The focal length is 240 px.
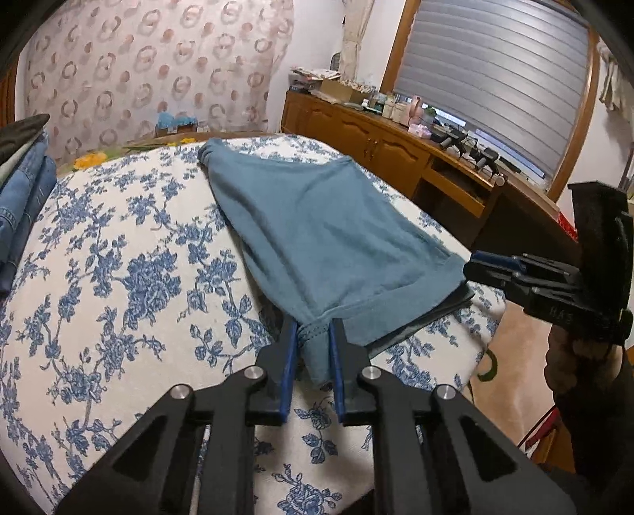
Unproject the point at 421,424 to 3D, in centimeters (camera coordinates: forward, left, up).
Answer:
(6.2, -3.5, -5.4)

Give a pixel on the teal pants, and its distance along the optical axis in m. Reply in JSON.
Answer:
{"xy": [317, 229], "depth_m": 0.223}

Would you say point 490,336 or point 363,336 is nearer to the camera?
point 363,336

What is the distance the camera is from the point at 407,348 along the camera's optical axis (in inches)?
6.35

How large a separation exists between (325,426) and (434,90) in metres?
1.965

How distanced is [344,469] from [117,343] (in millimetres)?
153

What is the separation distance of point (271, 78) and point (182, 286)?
2.241 m

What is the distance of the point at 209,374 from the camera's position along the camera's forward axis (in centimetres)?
11.8

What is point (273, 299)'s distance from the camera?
0.485 ft

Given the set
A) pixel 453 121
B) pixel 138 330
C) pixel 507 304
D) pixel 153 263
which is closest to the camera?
pixel 138 330

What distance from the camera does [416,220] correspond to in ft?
1.017

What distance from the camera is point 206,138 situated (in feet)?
3.683

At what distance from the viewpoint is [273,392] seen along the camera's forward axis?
71 millimetres

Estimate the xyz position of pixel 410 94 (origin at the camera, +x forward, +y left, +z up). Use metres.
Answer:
(1.442, -0.736, 1.297)

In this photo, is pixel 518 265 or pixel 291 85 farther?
pixel 291 85

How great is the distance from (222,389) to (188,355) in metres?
0.071

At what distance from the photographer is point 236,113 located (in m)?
1.706

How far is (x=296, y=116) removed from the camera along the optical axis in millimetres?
1861
